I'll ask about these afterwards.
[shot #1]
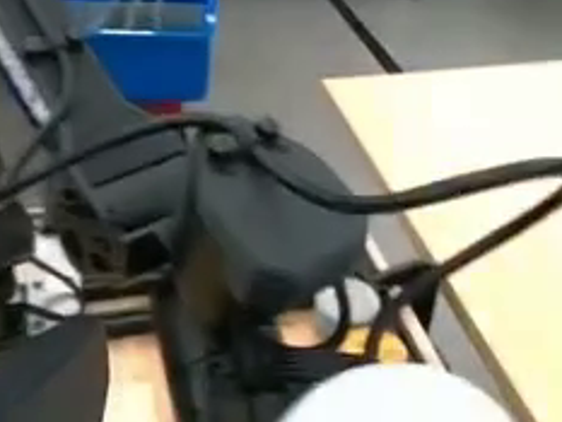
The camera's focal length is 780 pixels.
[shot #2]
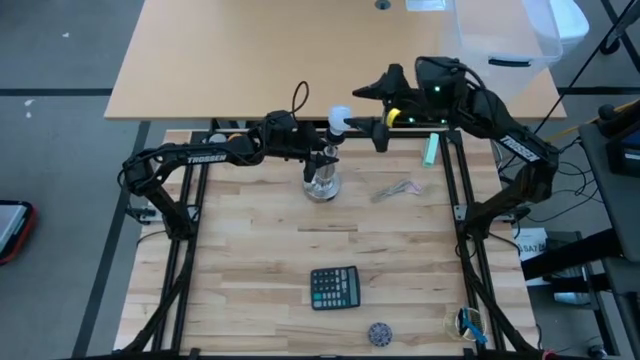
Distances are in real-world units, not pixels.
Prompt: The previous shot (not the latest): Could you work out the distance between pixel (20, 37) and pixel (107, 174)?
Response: 10.5 centimetres

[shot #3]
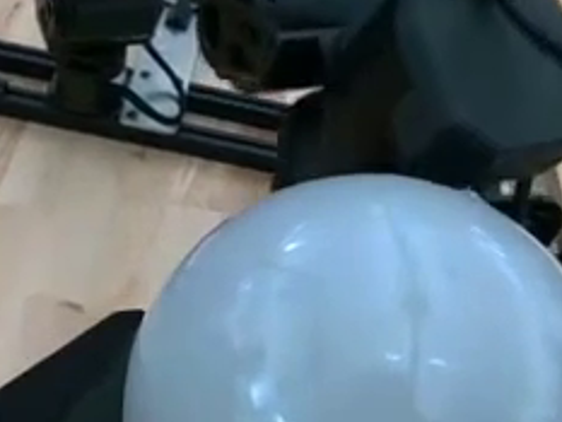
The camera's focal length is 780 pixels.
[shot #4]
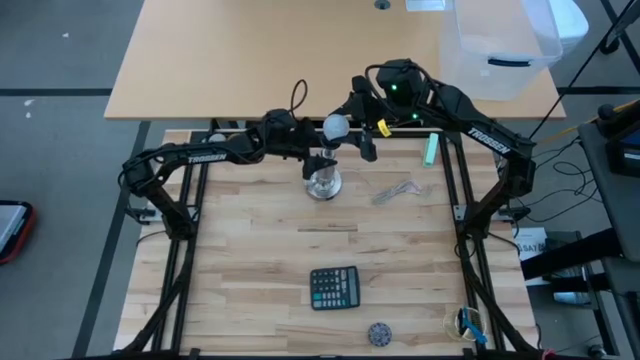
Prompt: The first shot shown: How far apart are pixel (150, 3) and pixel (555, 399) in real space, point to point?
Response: 181.1 centimetres

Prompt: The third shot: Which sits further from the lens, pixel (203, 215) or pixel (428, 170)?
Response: pixel (203, 215)

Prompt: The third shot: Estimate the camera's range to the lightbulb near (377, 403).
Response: 7.9 centimetres

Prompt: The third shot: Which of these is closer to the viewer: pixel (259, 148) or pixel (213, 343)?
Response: pixel (213, 343)

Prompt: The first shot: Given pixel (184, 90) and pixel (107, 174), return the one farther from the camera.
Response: pixel (184, 90)

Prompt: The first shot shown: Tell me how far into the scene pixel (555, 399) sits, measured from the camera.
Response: 68.9 centimetres

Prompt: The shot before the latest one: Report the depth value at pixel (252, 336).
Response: 8.4 centimetres

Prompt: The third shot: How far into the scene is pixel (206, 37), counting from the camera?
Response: 32.2 centimetres

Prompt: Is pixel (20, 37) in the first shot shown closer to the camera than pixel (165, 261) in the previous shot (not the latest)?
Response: yes

